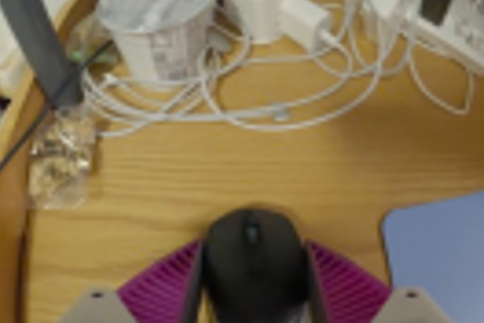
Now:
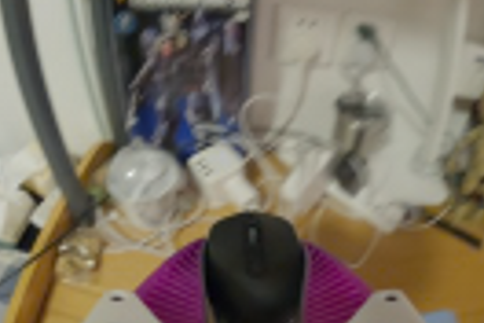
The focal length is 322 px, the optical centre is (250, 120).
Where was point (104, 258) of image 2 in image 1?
[104, 151]
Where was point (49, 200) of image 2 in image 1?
[18, 97]
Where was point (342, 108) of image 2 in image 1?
out of view
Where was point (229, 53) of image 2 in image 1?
out of view
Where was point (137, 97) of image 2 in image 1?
out of view
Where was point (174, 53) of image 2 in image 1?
out of view
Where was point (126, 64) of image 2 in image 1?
out of view
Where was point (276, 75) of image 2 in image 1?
out of view
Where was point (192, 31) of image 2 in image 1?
out of view
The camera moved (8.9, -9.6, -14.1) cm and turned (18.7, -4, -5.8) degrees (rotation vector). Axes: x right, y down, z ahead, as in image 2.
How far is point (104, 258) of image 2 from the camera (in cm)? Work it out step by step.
Match in image 1: (104, 151)
Lens distortion: too large to triangulate
Estimated depth: about 37.3 cm
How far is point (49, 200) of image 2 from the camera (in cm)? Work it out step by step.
Match in image 1: (18, 97)
Lens distortion: too large to triangulate
Estimated depth: about 51.8 cm
